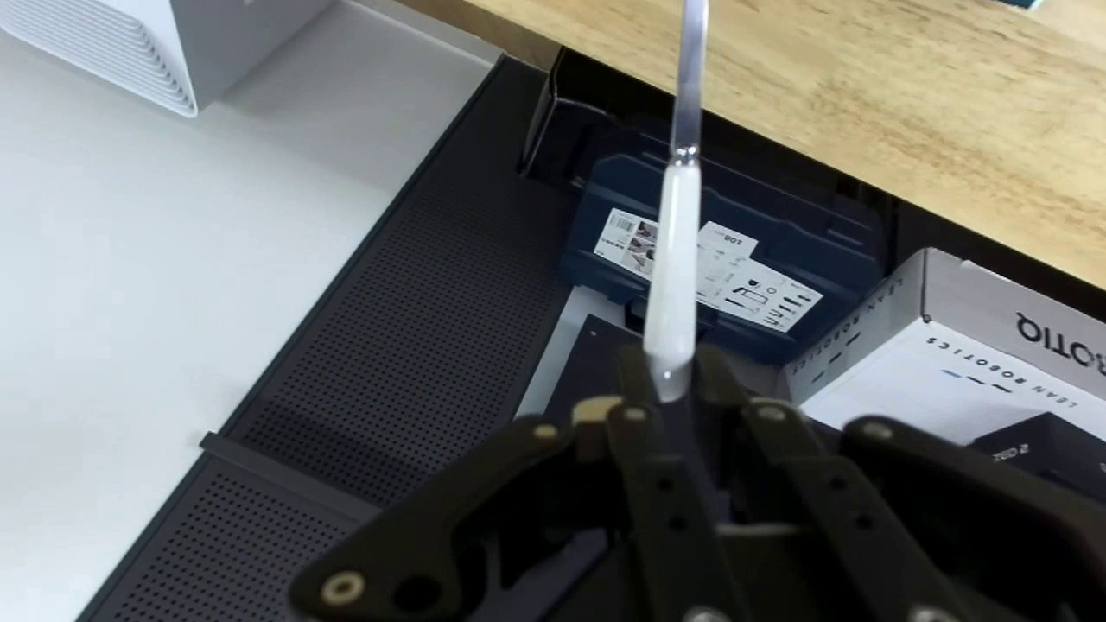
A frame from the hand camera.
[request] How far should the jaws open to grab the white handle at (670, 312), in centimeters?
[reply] 1.1 cm.
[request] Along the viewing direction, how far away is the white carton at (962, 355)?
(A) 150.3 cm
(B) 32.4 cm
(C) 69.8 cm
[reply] C
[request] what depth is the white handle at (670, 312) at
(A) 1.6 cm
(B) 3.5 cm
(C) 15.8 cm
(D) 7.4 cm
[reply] C
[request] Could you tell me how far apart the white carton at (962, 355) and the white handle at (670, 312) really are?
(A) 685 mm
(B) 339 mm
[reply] A
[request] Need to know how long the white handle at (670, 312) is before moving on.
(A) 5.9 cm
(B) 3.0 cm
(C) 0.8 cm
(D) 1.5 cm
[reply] A
